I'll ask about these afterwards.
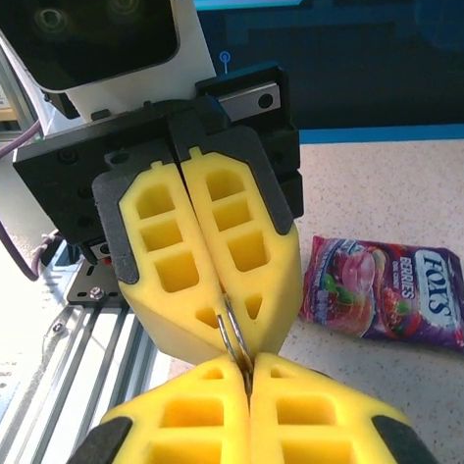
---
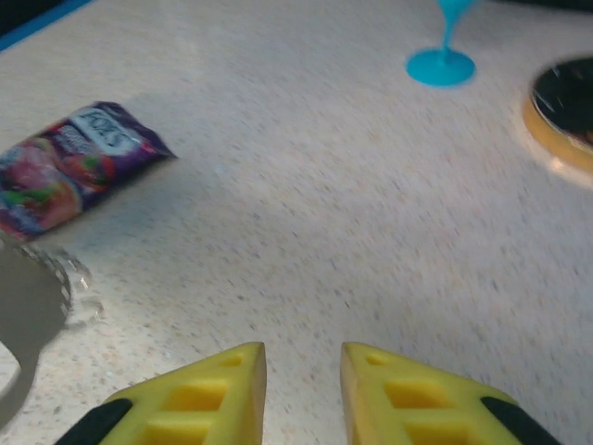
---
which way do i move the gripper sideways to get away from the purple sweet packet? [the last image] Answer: right
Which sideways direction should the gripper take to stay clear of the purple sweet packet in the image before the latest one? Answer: left
